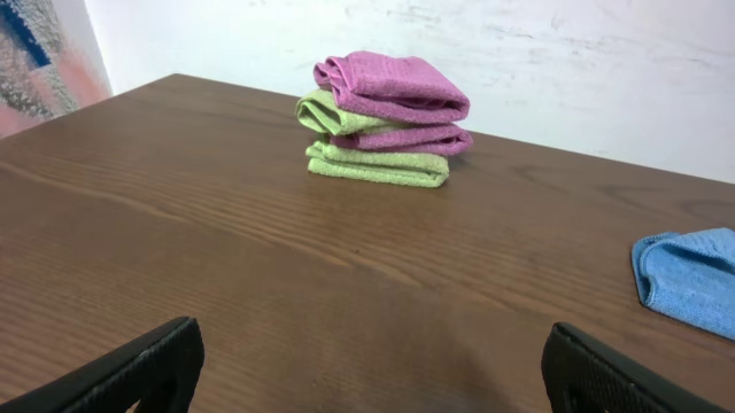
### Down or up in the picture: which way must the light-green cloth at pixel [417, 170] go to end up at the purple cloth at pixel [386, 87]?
up

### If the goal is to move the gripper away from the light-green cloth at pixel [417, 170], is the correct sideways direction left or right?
left

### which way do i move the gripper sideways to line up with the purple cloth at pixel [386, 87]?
right

